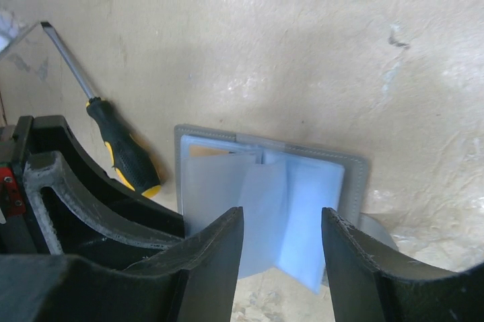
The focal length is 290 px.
If the arm slides the sleeves at column 290, row 208 to the left in the image, does that move it toward or away from the black-and-yellow screwdriver at column 122, row 151?
Answer:
toward
Starting a slow upward pan at the bottom of the picture, which would a viewer see before the other: the sleeves at column 290, row 208 or the black-and-yellow screwdriver at column 122, row 151?
Answer:
the sleeves
If the camera image were flipped horizontally, on which side of the sleeves at column 290, row 208 would the black-and-yellow screwdriver at column 122, row 151 appear, left or right?
Answer:
right
